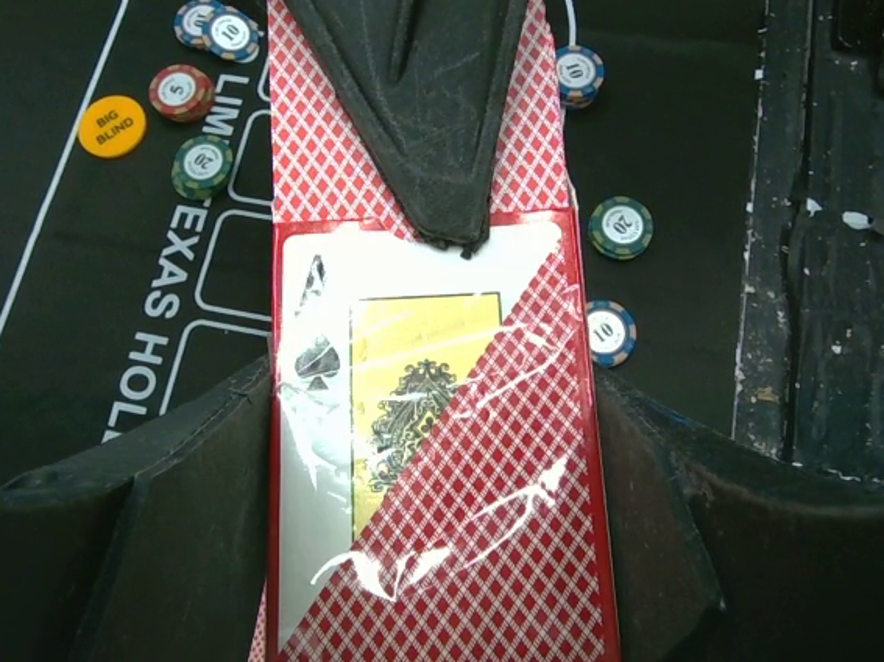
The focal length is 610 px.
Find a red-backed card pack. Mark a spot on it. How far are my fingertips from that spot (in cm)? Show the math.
Where the fingertips would meet: pixel (432, 369), depth ≈ 14.9 cm
Red-backed card pack: pixel (440, 527), depth ≈ 11.3 cm
Forward = object depth − fingertip depth = 11.3 − 14.9 = -3.6 cm
Right of the fingertips ≈ 0.2 cm
Down from the fingertips ≈ 2.5 cm
Distance = √(forward² + right² + down²) = √((-3.6)² + 0.2² + 2.5²) = 4.4 cm
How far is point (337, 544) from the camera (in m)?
0.064
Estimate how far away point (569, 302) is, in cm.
12.2
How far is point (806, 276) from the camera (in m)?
0.397
